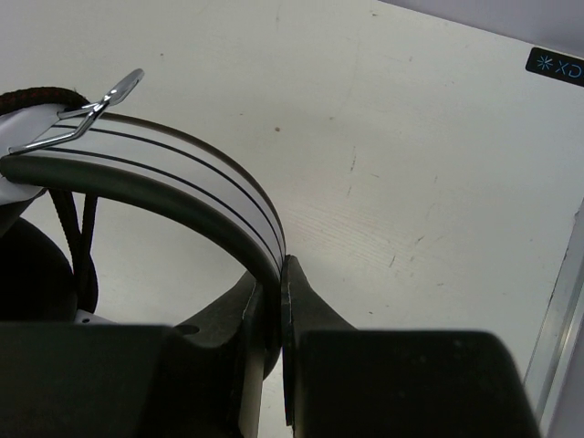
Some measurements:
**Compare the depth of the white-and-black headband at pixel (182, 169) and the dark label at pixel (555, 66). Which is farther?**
the dark label

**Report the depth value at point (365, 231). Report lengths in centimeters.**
45.5 cm

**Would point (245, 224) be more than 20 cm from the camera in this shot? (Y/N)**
N

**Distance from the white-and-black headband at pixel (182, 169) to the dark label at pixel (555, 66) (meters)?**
0.544 m

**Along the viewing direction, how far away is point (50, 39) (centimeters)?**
53.7 cm

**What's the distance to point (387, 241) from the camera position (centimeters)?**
45.1 cm

